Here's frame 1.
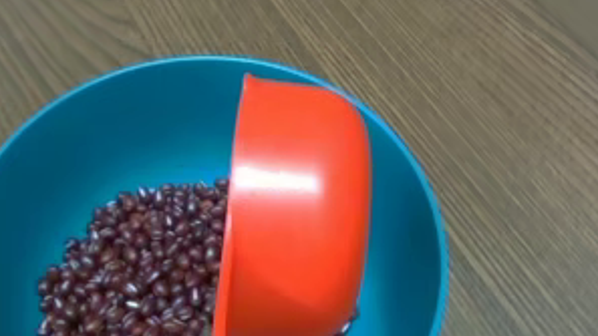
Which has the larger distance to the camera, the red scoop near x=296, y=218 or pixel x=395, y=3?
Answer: pixel x=395, y=3
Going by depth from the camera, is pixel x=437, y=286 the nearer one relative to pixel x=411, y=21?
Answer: Yes
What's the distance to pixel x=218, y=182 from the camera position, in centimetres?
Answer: 29.8
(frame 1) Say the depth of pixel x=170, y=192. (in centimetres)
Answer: 29.2
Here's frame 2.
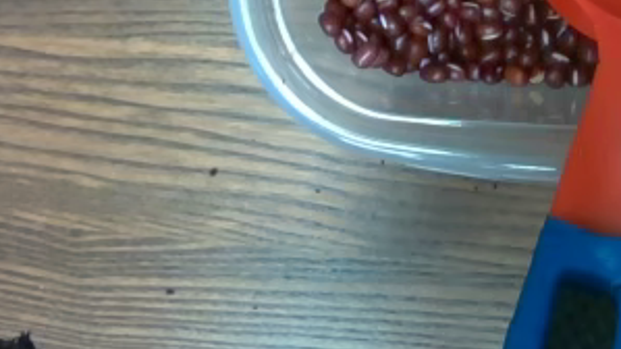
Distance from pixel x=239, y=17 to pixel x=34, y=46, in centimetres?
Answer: 13.2
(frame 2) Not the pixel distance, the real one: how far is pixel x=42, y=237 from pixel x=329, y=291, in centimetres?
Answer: 11.4
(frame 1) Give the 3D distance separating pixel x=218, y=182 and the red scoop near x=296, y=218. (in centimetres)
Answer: 17.4
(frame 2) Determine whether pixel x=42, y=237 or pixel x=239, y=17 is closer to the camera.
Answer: pixel x=239, y=17
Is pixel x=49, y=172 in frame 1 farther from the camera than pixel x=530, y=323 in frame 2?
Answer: Yes
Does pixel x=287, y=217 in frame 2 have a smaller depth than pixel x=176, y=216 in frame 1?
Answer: Yes
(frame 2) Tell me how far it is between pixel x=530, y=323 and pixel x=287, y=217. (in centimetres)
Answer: 11.9
